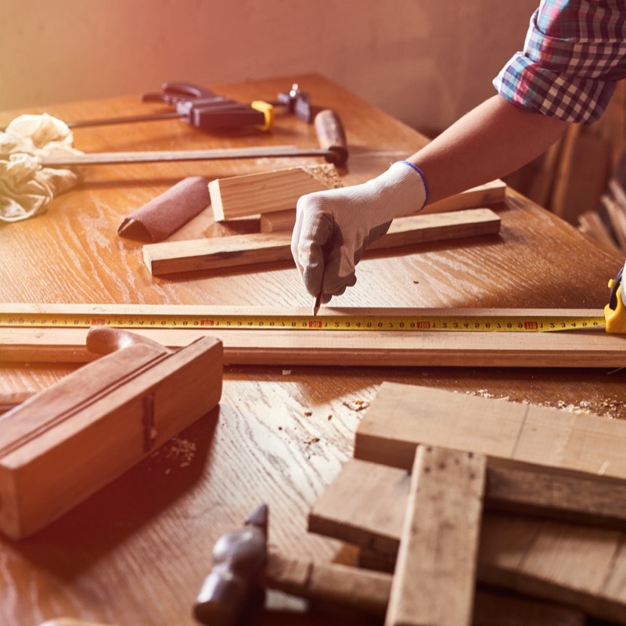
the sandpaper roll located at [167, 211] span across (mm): 42
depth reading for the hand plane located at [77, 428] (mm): 925
